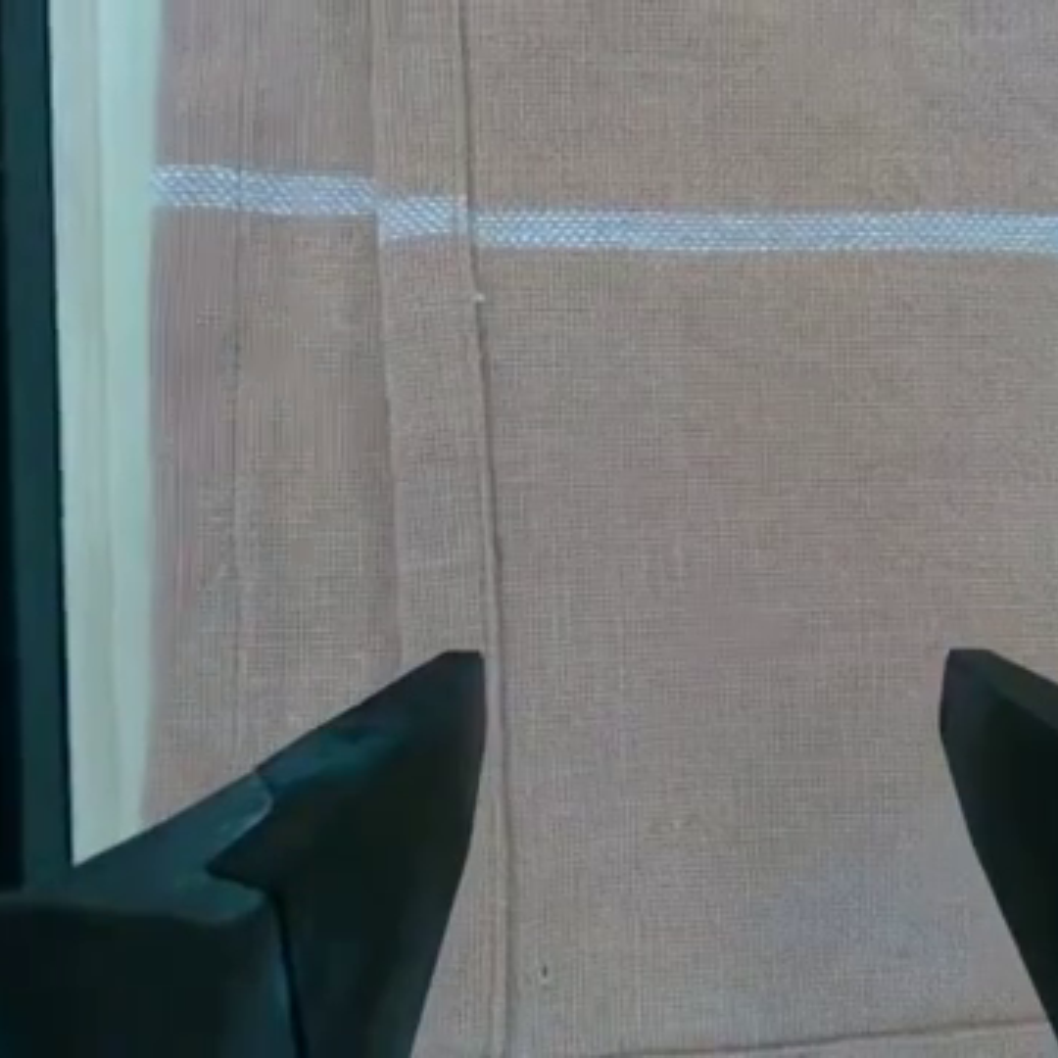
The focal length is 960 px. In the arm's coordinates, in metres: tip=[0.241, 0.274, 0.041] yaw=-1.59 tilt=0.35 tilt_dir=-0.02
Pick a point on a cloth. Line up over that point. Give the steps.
Cloth: pixel (771, 348)
Spot straight below the gripper: (705, 637)
Offset right in the image: about 0.010 m
Offset up in the image: about 0.047 m
Image right, in the arm's axes = (cos(yaw), sin(yaw)) = (cos(-1.59), sin(-1.59)) = (-0.019, -1.000)
Image up, in the arm's axes = (-sin(yaw), cos(yaw)) = (1.000, -0.019)
Move = offset right * image right + offset up * image up = 0.010 * (-0.019, -1.000) + 0.047 * (1.000, -0.019) = (0.047, -0.011) m
Goal = tip + move = (0.241, 0.274) + (0.047, -0.011) = (0.288, 0.263) m
Length of the move = sqrt(0.047^2 + (-0.011)^2) = 0.048 m
Already lined up (within 0.02 m)? 0.048 >= 0.02, so no
